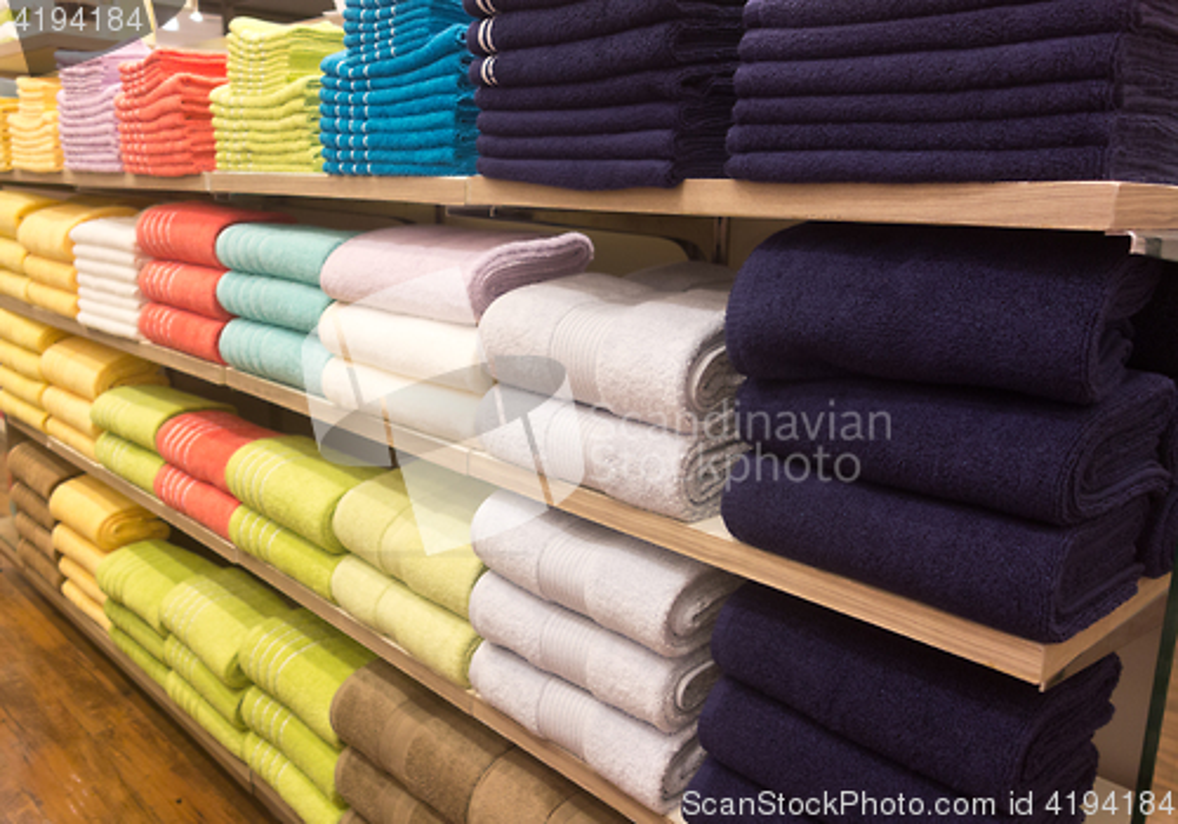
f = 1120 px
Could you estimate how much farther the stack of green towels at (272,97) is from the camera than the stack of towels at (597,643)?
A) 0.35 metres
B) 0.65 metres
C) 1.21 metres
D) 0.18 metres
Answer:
A
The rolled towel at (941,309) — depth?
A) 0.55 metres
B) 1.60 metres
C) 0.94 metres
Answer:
C
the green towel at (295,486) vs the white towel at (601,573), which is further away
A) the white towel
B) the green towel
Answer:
B
